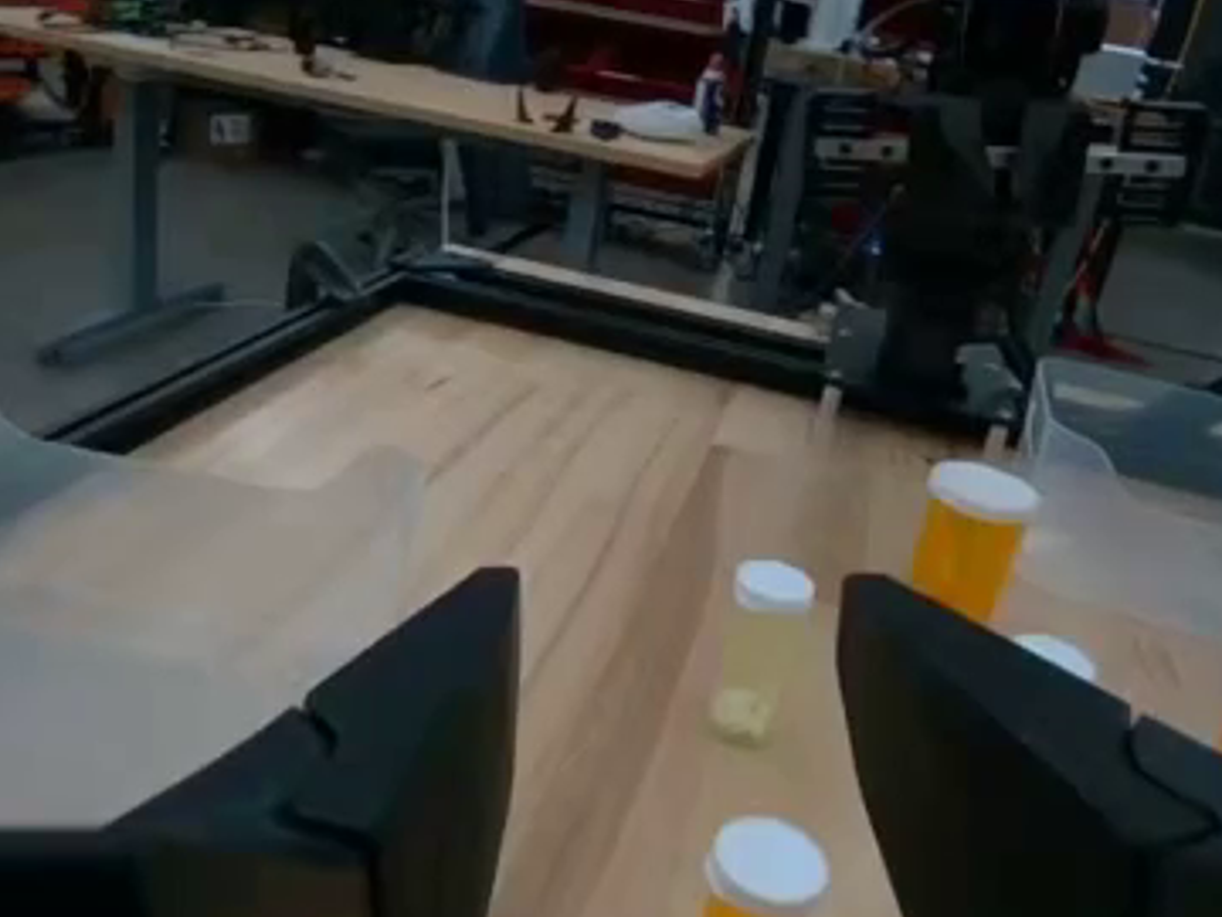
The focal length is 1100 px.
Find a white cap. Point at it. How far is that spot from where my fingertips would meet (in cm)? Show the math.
Where the fingertips would meet: pixel (697, 633), depth ≈ 11.0 cm
White cap: pixel (765, 860), depth ≈ 25.0 cm
Ahead = object depth − fingertip depth = 25.0 − 11.0 = 14.0 cm
Right of the fingertips ≈ 2.9 cm
Down from the fingertips ≈ 7.7 cm
Straight-line distance = √(ahead² + right² + down²) = √(14.0² + 2.9² + 7.7²) = 16.2 cm
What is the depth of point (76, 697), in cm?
25.4
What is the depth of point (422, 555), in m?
0.470
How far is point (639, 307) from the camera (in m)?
0.797
